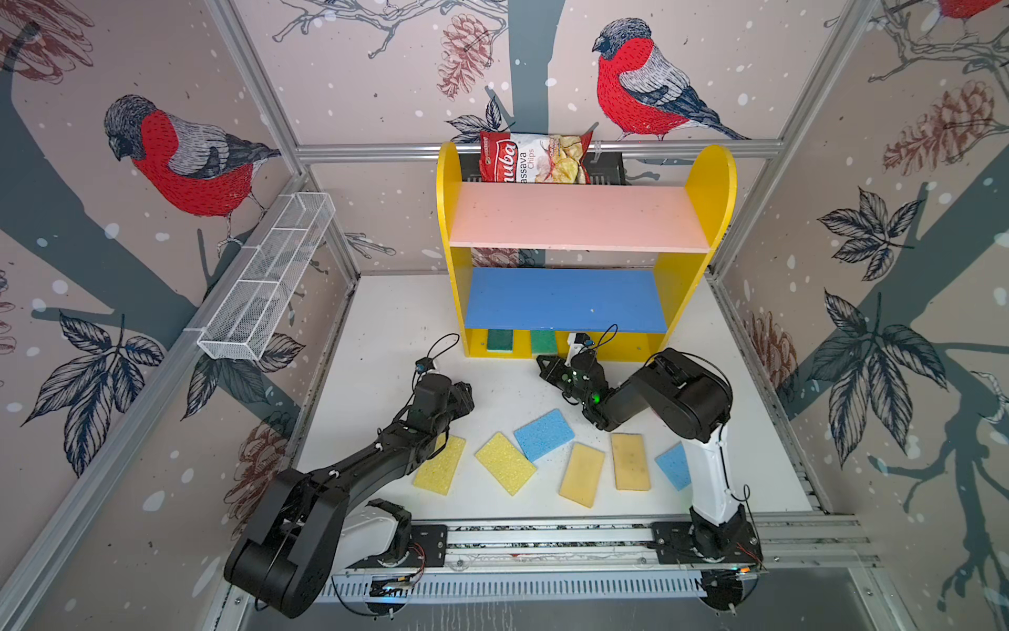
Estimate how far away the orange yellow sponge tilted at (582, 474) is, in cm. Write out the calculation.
Edges: (575, 501), (589, 447)
True size ~ 11.6 cm
Size in pixels = sqrt((589 - 575)**2 + (501 - 447)**2) = 56 px
Focal length ~ 380 px
Distance from the camera = focal length * true size / size in pixels = 380 * 11.6 / 56 = 78.7 cm
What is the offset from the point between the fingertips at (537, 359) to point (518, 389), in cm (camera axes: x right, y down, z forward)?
-5.1, 7.1, -3.4
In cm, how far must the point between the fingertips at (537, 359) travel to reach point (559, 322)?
14.2
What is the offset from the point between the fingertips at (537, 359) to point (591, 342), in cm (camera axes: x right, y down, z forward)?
12.7, -5.3, -7.7
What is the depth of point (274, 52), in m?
0.787
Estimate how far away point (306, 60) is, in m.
0.794
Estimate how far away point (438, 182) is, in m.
0.657
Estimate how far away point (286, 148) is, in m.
0.913
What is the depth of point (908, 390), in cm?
66.1
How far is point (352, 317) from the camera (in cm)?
113.4
